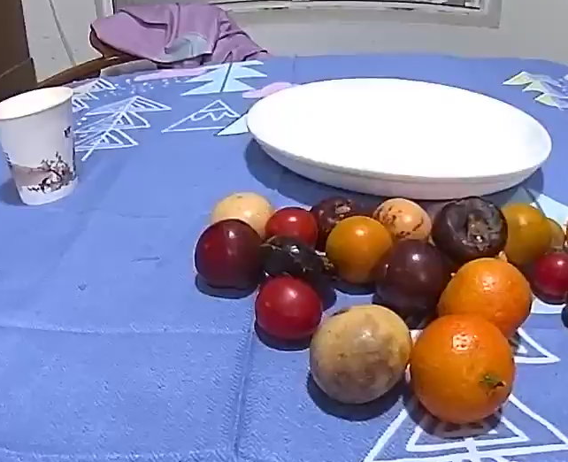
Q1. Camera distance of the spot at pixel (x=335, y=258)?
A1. 29.6 cm

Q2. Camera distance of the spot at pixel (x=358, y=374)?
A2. 21.3 cm

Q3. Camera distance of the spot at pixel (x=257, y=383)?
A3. 24.2 cm

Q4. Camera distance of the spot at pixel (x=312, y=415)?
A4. 22.5 cm

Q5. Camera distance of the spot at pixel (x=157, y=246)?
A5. 35.0 cm

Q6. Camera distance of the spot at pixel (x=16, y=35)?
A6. 135.7 cm

